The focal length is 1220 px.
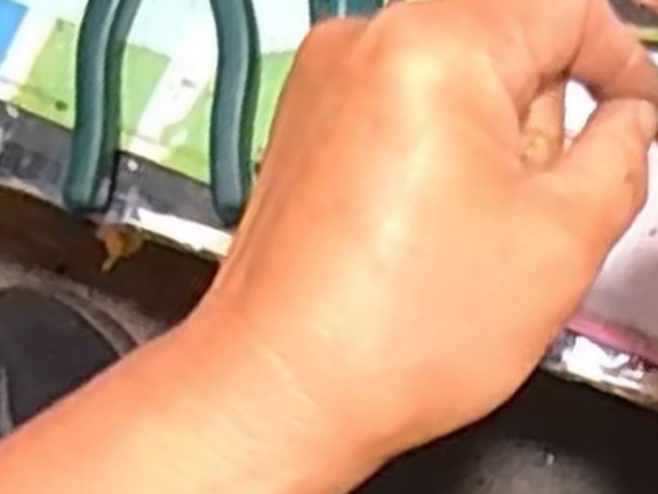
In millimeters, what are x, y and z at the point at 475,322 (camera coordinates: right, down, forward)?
(28, 14, 231)

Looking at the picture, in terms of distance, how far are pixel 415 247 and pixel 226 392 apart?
0.145ft

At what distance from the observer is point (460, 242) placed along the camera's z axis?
0.748 feet

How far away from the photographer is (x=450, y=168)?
8.96 inches

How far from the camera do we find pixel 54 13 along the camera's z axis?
516 millimetres

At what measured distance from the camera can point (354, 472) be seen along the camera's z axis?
0.236 metres

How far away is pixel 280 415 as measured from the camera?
0.758 feet

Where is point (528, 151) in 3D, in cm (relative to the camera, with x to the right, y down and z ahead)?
(4.4, -2.1, 26.4)

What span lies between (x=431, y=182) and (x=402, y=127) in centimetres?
1.2

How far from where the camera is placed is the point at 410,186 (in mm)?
228

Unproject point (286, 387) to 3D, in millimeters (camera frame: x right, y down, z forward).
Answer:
(-7, 26, 230)

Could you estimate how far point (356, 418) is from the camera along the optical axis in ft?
0.762

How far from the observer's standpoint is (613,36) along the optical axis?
25.9cm

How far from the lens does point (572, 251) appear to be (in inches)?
9.24
